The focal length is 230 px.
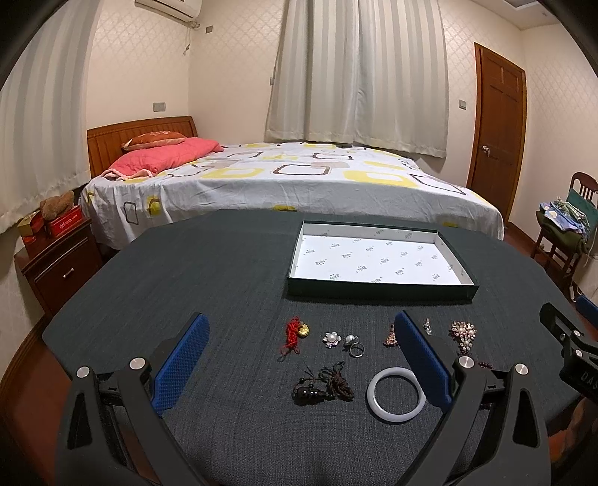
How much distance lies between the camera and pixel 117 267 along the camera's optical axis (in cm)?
39.8

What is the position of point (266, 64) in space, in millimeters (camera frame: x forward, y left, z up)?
(1616, 329, 1746)

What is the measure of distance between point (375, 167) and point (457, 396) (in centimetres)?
107.7

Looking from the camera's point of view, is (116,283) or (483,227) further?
(483,227)

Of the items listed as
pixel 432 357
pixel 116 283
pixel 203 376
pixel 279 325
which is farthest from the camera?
pixel 116 283

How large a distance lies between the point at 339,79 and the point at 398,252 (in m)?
1.86

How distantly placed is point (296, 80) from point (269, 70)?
1.021 feet

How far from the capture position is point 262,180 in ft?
2.44

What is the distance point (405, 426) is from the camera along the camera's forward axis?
0.17m

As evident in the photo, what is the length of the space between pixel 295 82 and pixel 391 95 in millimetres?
847

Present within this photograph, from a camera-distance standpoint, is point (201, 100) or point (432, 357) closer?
point (432, 357)

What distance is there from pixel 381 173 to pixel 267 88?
5.356ft

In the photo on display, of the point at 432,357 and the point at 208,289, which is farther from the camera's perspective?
the point at 208,289

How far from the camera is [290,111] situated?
1.79m

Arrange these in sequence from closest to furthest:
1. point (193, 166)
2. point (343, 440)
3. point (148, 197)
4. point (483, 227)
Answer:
1. point (343, 440)
2. point (483, 227)
3. point (148, 197)
4. point (193, 166)

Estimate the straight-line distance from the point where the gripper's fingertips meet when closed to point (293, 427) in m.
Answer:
0.15

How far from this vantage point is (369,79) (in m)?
1.52

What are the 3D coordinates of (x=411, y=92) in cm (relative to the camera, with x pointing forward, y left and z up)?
(150.3, -97.2, 140.0)

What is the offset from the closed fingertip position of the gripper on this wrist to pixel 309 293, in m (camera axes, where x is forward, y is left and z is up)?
(0.214, -0.012, -0.030)

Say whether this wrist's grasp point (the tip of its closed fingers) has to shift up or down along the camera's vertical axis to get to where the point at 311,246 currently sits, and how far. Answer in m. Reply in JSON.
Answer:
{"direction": "up", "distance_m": 0.042}

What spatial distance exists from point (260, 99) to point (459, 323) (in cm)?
225.9

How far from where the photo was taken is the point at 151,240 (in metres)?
0.51

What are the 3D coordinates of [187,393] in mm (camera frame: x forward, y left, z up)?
(199, 129, -162)

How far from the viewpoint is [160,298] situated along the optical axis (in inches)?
13.04

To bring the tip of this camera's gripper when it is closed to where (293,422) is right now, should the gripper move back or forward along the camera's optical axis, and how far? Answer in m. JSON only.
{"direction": "forward", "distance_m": 0.053}

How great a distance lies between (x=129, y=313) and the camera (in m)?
0.29

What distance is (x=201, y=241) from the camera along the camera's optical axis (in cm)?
51.5
